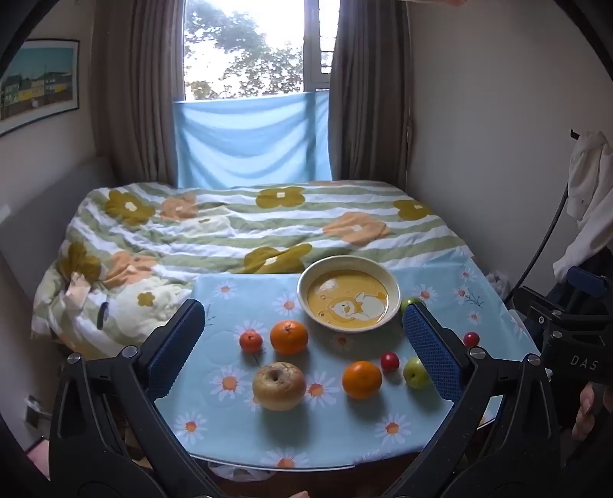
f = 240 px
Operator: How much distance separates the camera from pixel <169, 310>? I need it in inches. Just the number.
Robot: 24.9
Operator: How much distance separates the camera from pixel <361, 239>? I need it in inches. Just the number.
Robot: 36.3
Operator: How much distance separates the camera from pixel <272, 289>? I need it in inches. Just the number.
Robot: 18.8
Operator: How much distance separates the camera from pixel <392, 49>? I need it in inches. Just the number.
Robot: 44.2
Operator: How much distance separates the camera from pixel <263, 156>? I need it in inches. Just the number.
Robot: 62.6
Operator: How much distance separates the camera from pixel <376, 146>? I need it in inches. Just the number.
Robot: 59.0
